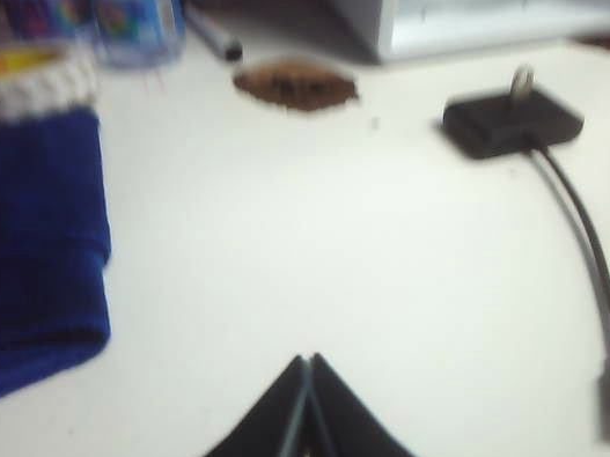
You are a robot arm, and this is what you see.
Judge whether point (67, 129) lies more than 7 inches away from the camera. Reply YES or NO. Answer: YES
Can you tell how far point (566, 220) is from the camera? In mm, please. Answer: Its depth is about 289 millimetres.
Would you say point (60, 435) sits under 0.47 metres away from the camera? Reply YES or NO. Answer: YES
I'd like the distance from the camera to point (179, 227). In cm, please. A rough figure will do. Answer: Approximately 28 centimetres.
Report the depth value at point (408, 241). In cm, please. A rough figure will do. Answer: 28 centimetres or so.
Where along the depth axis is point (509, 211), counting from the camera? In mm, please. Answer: About 295 millimetres.
